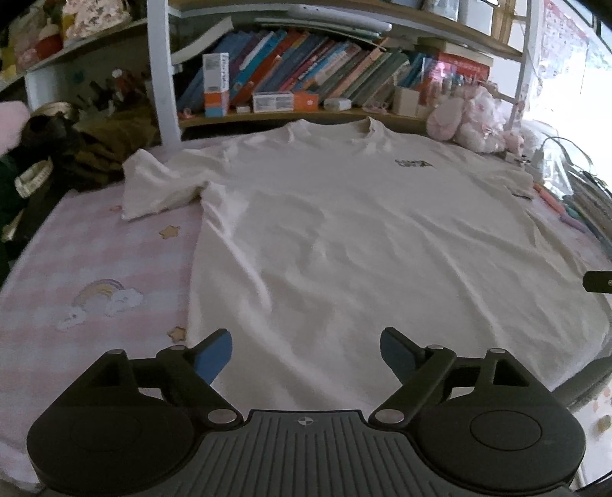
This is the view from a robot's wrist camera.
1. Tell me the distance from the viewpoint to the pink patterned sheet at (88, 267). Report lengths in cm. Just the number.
24.8
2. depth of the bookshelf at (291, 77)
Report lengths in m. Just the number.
0.552
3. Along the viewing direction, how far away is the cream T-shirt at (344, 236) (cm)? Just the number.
29.3
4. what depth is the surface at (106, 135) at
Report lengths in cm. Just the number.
35.8
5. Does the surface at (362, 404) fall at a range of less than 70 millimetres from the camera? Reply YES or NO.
NO
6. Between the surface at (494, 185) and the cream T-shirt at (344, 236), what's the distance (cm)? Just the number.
32.9
